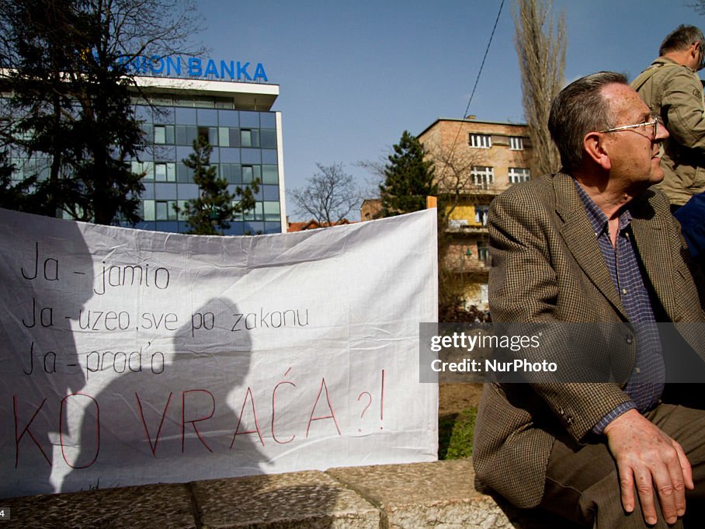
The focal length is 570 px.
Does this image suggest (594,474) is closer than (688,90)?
Yes

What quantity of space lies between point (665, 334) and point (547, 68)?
110 feet

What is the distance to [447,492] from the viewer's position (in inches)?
85.3

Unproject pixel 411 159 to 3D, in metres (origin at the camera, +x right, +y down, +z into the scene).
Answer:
(3.36, -5.94, 32.57)

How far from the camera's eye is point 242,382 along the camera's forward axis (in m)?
2.89

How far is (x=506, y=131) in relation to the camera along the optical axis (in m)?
54.4

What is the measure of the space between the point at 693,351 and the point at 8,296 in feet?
8.91

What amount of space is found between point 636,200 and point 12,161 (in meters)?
8.69

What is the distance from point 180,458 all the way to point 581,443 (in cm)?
188

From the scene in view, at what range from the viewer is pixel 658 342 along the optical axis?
1.88 meters

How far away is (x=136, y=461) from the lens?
8.76 ft

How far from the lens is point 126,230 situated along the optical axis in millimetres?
2891

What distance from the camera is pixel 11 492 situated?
241 centimetres

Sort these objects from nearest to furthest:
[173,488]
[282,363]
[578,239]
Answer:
[578,239]
[173,488]
[282,363]

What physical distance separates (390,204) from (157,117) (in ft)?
61.5

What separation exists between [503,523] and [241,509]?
0.95m

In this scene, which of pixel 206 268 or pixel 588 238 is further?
pixel 206 268

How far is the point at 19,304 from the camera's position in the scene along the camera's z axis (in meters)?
2.56

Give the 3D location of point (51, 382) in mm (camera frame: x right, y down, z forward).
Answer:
(-1361, 534, 2570)

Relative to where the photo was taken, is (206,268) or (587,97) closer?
(587,97)

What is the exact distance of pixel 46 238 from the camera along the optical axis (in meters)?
2.68

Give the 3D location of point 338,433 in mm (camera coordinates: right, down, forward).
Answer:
(-71, 881, 2988)

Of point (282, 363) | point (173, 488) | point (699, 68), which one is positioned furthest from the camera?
point (699, 68)
